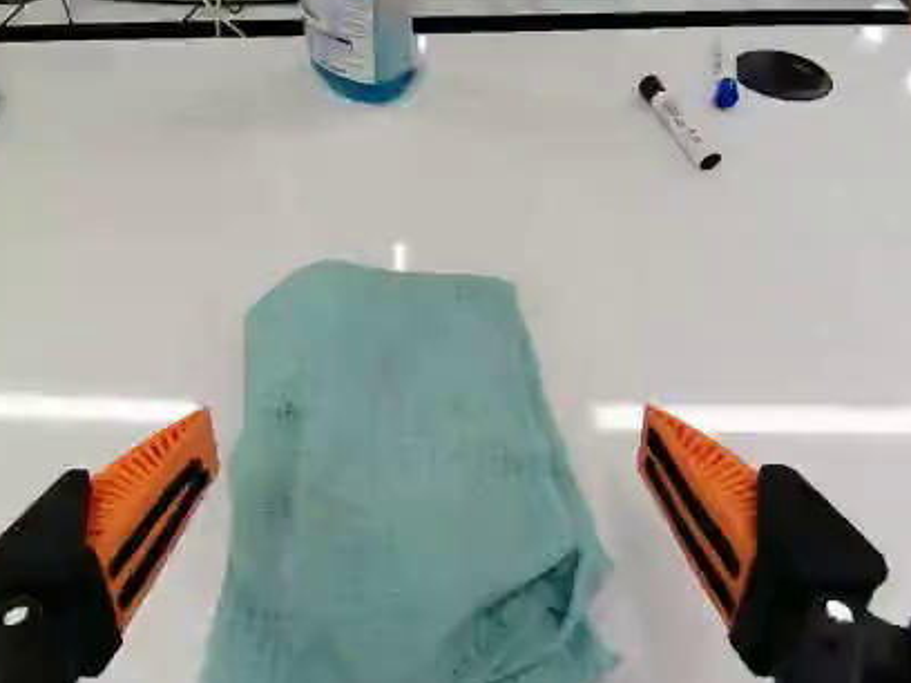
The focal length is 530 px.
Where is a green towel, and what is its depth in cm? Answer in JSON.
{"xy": [405, 518], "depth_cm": 23.2}
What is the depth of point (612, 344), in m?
0.322
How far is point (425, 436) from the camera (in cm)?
25.8
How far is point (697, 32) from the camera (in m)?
0.555
